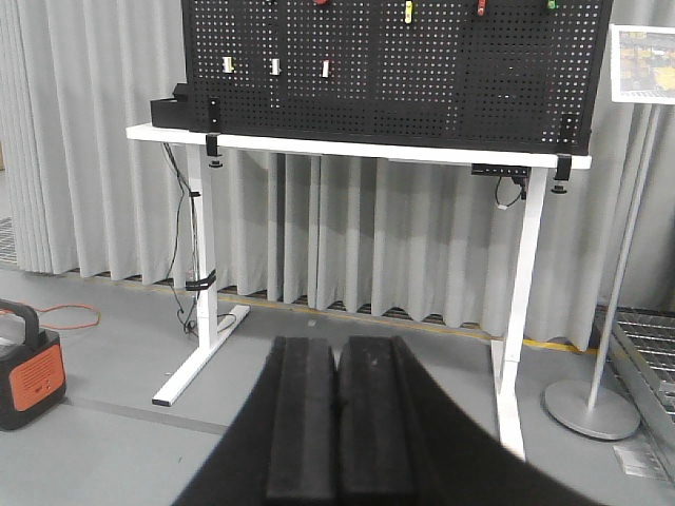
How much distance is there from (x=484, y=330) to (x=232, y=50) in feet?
4.67

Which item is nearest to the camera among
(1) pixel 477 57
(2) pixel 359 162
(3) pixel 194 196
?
(1) pixel 477 57

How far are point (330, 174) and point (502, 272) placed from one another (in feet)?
2.48

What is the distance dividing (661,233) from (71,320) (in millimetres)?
2296

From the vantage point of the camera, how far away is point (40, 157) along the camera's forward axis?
7.386 ft

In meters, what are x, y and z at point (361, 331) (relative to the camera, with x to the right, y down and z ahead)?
(0.098, 0.373, 2.038)

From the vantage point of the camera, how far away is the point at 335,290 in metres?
2.20

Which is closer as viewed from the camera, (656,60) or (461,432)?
(461,432)

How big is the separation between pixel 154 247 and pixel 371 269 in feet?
3.22

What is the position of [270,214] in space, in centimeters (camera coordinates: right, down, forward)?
(-26.7, -8.9, 211.6)

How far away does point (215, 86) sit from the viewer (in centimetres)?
132.7

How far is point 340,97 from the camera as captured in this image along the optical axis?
1.27 metres

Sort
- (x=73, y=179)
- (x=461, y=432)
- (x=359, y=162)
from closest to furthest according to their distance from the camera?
(x=461, y=432) < (x=359, y=162) < (x=73, y=179)

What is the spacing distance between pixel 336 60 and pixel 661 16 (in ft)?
3.73

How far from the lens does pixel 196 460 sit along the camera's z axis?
1386 mm

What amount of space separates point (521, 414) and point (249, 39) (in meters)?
1.34

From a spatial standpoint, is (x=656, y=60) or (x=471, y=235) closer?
(x=656, y=60)

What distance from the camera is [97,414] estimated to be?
1.56 metres

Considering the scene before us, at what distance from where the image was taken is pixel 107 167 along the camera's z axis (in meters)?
2.23

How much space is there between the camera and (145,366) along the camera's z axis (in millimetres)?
1806

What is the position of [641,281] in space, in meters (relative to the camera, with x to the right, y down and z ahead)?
(1.177, 0.176, 2.025)

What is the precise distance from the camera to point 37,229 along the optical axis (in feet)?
7.79
